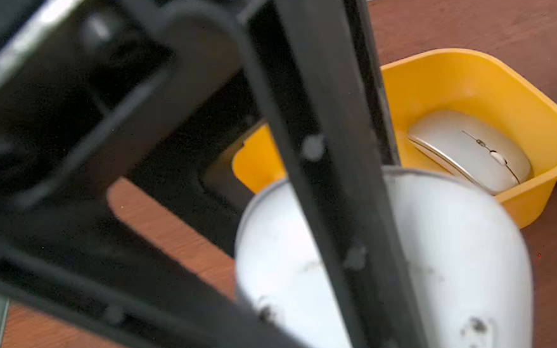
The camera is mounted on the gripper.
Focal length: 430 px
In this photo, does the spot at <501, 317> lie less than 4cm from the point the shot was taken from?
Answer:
No
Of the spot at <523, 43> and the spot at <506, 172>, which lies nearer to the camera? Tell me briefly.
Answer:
the spot at <506, 172>
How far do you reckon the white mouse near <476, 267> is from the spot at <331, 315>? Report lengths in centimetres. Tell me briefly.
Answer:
About 2.5cm, straight-line.
